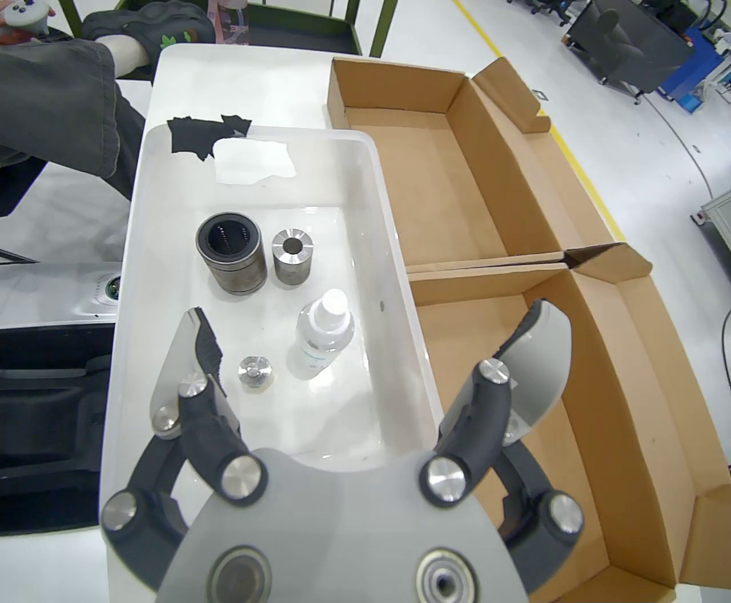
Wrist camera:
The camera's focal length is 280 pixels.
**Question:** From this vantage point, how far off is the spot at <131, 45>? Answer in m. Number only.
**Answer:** 0.446

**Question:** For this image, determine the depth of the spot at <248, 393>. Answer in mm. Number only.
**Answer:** 248

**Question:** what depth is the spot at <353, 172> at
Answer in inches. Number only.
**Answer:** 11.5

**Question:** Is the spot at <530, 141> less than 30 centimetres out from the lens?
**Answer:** no

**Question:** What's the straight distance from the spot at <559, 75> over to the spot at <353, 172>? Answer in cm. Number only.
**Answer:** 320.3

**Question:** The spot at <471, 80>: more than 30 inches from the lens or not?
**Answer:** no

